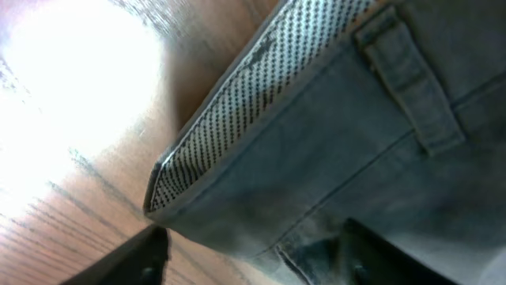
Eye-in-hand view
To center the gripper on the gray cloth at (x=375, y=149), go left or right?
Right.
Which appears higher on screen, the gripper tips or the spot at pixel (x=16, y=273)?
The gripper tips.
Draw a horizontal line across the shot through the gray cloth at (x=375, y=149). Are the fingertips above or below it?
Below.
